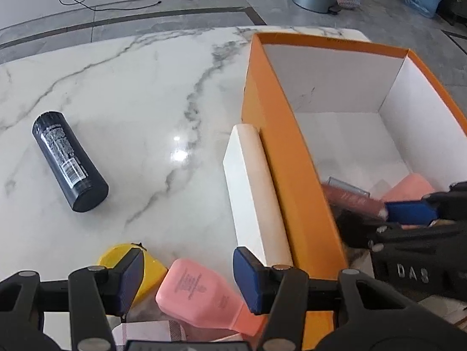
(1) If the left and right halves of the photo were swapped, would the part of the orange box seen at (361, 113) end up in the left half?
Solution: yes
(2) Suppose the picture is rotated 270 degrees clockwise. Is the orange box seen at (361, 113) then in the top or bottom half?
Solution: top
